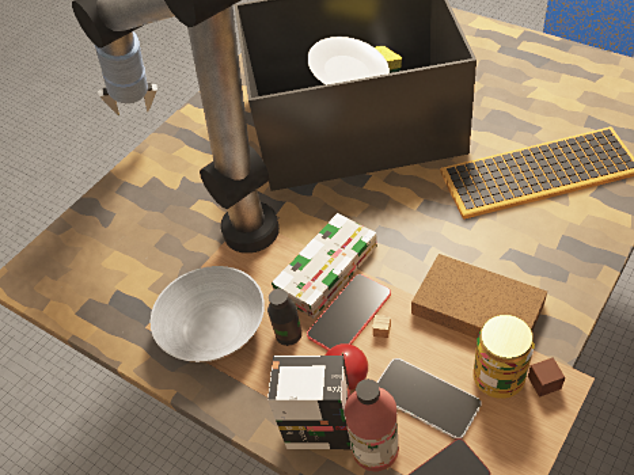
Operator: Farther one, the phone @ (349,312) or the jar @ (502,356)? Format: JSON
Robot: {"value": "phone"}
Operator: Could you tell me how far apart the bowl @ (207,314) and the plate @ (345,60) really are in centimeters? Format: JSON
Robot: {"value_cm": 55.7}
Operator: depth from camera for the spot at (289,272)
(Unit: centimeters) Format: JSON
Robot: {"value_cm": 117.6}
